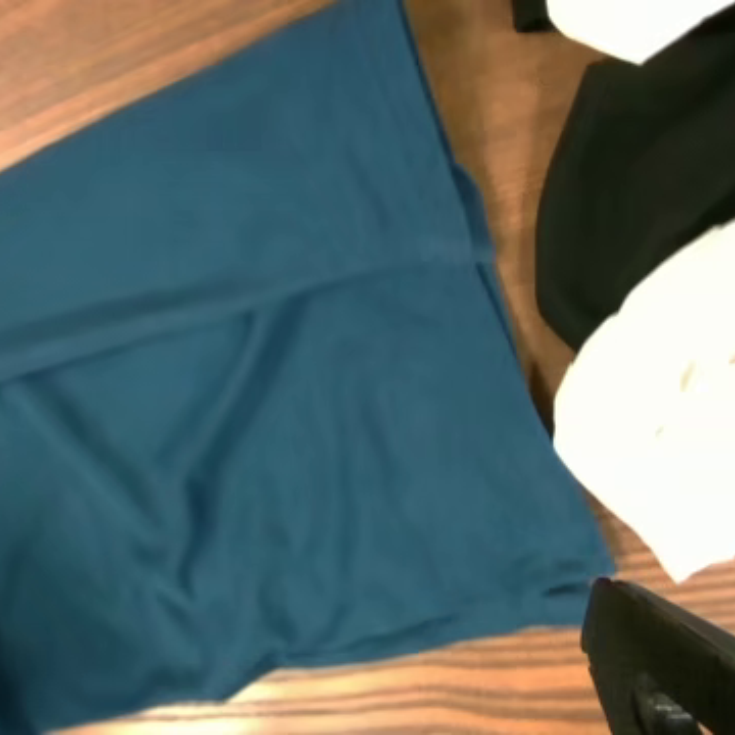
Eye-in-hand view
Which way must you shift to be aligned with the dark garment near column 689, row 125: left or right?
Right.
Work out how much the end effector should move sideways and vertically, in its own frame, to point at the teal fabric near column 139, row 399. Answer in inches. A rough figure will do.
In gripper coordinates, pointing the fingers straight at the teal fabric near column 139, row 399 calls for a shift of 4 inches left and 5 inches down.
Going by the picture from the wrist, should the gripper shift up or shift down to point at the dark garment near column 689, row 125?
Shift up, then it points at the dark garment near column 689, row 125.
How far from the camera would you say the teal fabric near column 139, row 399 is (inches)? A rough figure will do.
16 inches.
